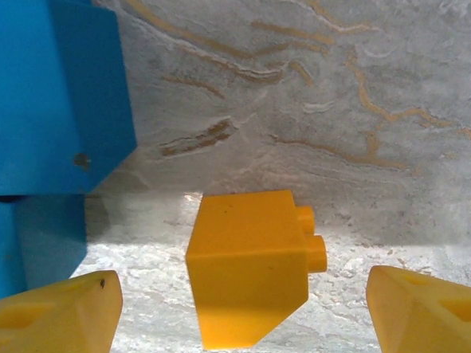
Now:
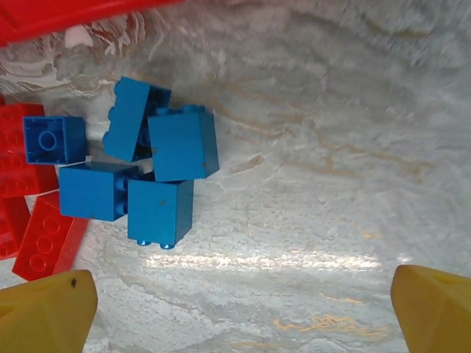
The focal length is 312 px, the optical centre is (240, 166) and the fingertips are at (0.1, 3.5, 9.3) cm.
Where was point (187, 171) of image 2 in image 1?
[32, 173]
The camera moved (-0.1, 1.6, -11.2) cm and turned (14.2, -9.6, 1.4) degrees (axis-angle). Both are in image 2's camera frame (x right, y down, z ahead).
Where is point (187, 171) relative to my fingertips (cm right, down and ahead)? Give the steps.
Match in image 1: (32, 173)
Lens distortion: small
With the camera's turn undone = (32, 173) rotated by (-14.2, 9.6, -1.4) degrees = (96, 253)
Parallax in x = 96 - 187 = -91 px
Pixels from centre = 96 - 240 = -144 px
Depth = (focal length * move right - pixels from centre * move ahead) / parallax = (312 * (-0.1) - (-144) * (-11.2)) / (-91) = (-31.2 - 1612.8) / (-91) = -1644 / (-91) = 18.1 cm
Right of the camera = (x - centre x) * depth / focal length = (187 - 240) * 18.1 / 312 = -3.1 cm
Down from the camera = (y - centre y) * depth / focal length = (171 - 166) * 18.1 / 312 = 0.3 cm
From the fingertips = (right, down, depth) - fingertips = (-3.1, 0.3, 18.1) - (0.1, 3.5, 9.3) = (-3.2, -3.2, 8.8) cm
Between the fingers? no
